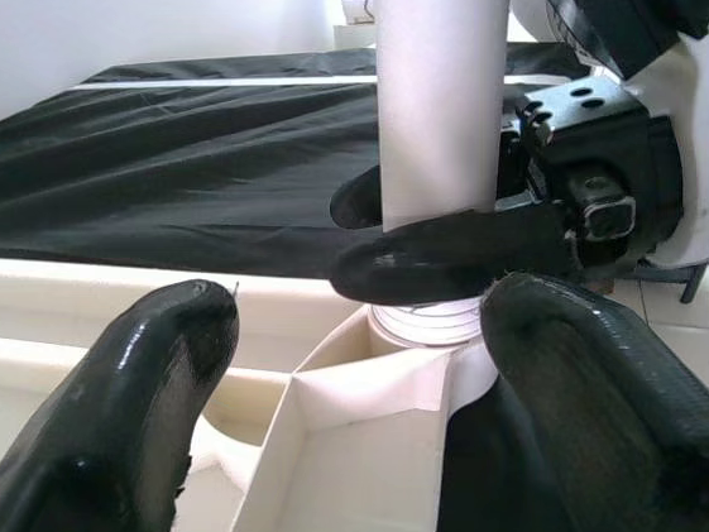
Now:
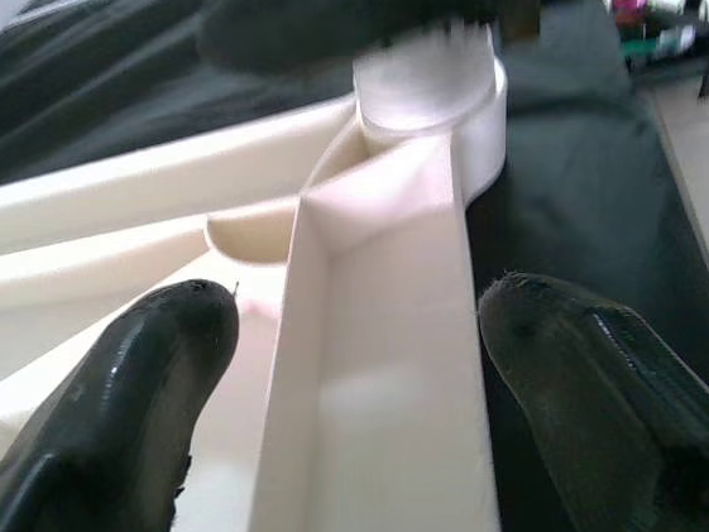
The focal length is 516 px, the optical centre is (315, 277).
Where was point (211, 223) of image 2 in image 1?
hidden
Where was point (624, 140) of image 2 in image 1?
hidden
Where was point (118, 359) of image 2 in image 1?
on the gripper
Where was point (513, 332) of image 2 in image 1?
on the gripper
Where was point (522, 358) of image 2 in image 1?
on the gripper
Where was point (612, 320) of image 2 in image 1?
on the gripper
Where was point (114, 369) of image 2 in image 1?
on the gripper
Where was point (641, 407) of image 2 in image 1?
on the gripper
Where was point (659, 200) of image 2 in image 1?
hidden
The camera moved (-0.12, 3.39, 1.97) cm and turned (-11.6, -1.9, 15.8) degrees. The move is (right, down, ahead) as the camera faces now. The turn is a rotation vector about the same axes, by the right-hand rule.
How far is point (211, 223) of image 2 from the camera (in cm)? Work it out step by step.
In image 1: hidden, so can't triangulate
Estimated depth ≈ 18.9 cm
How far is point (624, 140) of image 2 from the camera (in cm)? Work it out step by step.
In image 1: hidden, so can't triangulate
Estimated depth ≈ 20.7 cm
